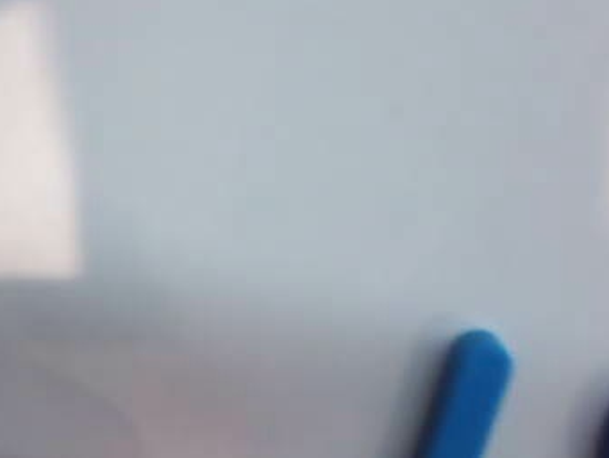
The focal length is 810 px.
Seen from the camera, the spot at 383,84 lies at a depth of 10 cm.
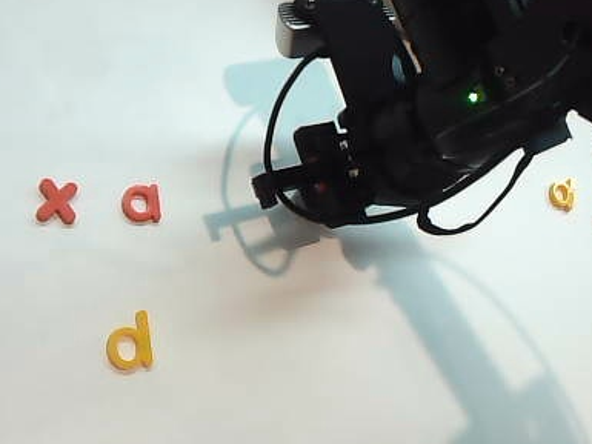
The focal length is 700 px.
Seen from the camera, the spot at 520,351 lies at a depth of 51 cm.
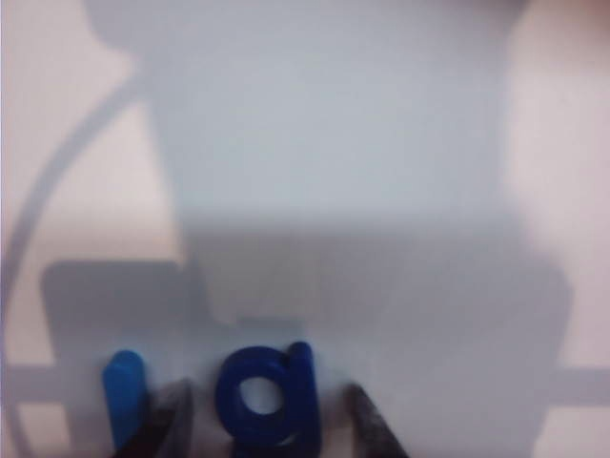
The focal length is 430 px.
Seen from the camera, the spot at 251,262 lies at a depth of 9 cm.
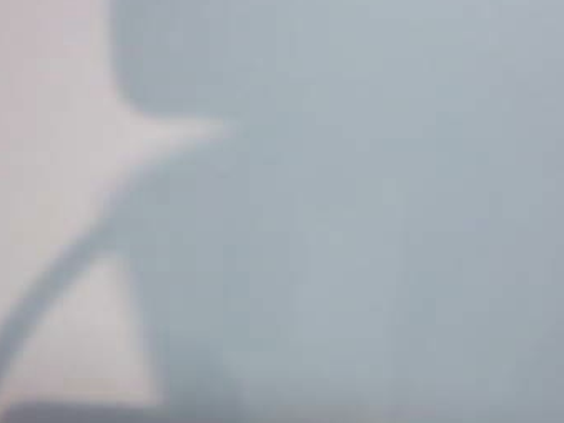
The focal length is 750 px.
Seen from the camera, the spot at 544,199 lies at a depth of 9 cm.
